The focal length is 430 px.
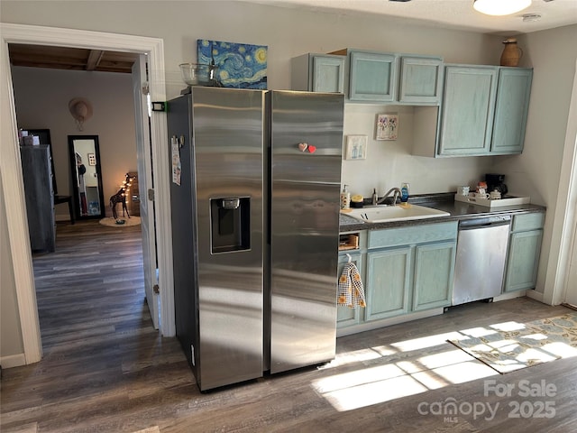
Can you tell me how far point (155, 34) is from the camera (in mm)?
2834

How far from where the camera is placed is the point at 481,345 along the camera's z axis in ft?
10.4

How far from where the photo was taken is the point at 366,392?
2623 mm

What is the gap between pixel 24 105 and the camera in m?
6.64

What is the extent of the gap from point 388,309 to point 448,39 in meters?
2.45

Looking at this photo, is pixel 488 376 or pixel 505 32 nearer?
pixel 488 376

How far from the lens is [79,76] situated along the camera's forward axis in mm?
6910

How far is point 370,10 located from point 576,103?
6.37ft

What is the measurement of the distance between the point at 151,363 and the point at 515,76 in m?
3.86

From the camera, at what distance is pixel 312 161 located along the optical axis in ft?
8.45

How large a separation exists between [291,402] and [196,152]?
1.55 meters

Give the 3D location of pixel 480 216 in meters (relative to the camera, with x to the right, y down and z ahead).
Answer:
(1.62, 0.00, 3.60)

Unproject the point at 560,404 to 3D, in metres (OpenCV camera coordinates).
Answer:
(1.61, 1.11, 2.52)

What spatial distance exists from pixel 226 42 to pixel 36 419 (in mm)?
2603

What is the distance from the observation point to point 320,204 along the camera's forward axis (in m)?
2.66

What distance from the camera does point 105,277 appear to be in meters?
4.53

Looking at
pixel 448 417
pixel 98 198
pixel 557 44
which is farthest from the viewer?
pixel 98 198

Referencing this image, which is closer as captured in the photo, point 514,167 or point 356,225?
point 356,225

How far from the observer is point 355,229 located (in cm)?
308

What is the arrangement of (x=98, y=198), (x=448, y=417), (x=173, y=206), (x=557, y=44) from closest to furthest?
(x=448, y=417) → (x=173, y=206) → (x=557, y=44) → (x=98, y=198)

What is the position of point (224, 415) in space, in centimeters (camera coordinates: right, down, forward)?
(-36, 112, 241)

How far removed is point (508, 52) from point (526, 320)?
7.84 feet

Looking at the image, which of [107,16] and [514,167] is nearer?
[107,16]
